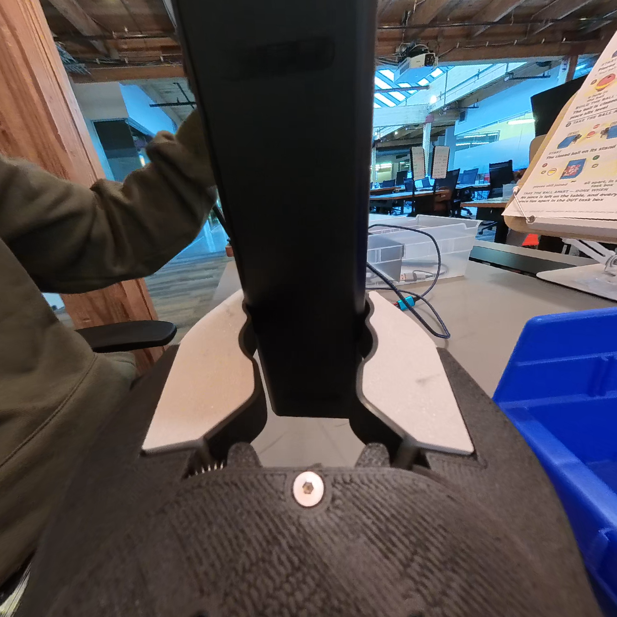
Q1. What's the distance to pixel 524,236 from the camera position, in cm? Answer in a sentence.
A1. The camera sees pixel 524,236 at a depth of 244.0 cm.

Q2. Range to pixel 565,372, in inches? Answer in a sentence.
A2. From the viewpoint of this photo, pixel 565,372 is 5.6 in away.

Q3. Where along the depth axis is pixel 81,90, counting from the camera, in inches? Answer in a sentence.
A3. From the viewpoint of this photo, pixel 81,90 is 159.5 in away.

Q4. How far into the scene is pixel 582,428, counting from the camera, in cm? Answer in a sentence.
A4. Looking through the camera, pixel 582,428 is about 15.3 cm away.

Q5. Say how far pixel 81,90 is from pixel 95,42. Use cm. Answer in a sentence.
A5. The real-world distance between pixel 81,90 and pixel 95,42 is approximately 76.5 cm.

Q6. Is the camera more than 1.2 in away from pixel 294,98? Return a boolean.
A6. true

